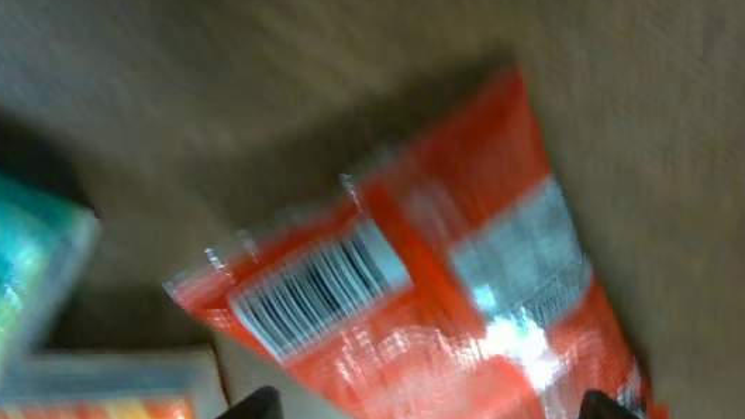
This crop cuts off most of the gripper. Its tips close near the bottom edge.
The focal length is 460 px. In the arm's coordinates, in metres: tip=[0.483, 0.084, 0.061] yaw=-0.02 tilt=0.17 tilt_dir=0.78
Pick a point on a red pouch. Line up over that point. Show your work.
Red pouch: at (421, 301)
Spot straight below the gripper: (413, 332)
Offset right in the image ~ 0.003 m
Offset up in the image ~ 0.009 m
Image right, in the arm's axes = (cos(yaw), sin(yaw)) = (cos(-0.02), sin(-0.02)) = (1.000, -0.020)
Image up, in the arm's axes = (-sin(yaw), cos(yaw)) = (0.020, 1.000)
Move = offset right * image right + offset up * image up = 0.003 * (1.000, -0.020) + 0.009 * (0.020, 1.000) = (0.003, 0.009) m
New position = tip + move = (0.483, 0.084) + (0.003, 0.009) = (0.486, 0.093) m
Length of the move = sqrt(0.003**2 + 0.009**2) = 0.009 m
Lined up already (within 0.02 m)? 0.009 < 0.02, so yes
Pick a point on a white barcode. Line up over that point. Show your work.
White barcode: at (330, 284)
Spot straight below the gripper: (413, 332)
Offset right in the image ~ -0.021 m
Offset up in the image ~ 0.016 m
Image right, in the arm's axes = (cos(yaw), sin(yaw)) = (cos(-0.02), sin(-0.02)) = (1.000, -0.020)
Image up, in the arm's axes = (-sin(yaw), cos(yaw)) = (0.020, 1.000)
Move = offset right * image right + offset up * image up = -0.021 * (1.000, -0.020) + 0.016 * (0.020, 1.000) = (-0.021, 0.016) m
New position = tip + move = (0.483, 0.084) + (-0.021, 0.016) = (0.462, 0.100) m
Length of the move = sqrt((-0.021)**2 + 0.016**2) = 0.026 m
Lined up already (within 0.02 m)? 0.026 >= 0.02, so no
